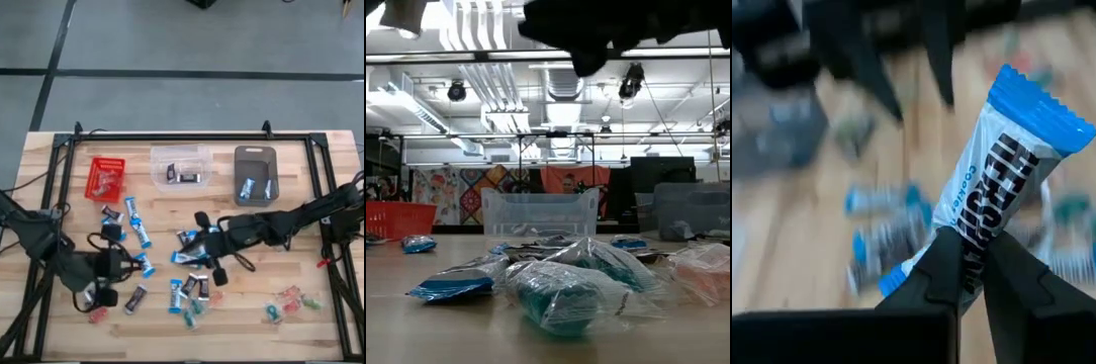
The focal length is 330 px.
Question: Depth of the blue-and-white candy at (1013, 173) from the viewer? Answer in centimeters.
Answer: ~8.4 cm.

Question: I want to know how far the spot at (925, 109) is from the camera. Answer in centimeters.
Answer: ~49.6 cm.

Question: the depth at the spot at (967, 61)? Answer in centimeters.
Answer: ~54.5 cm.

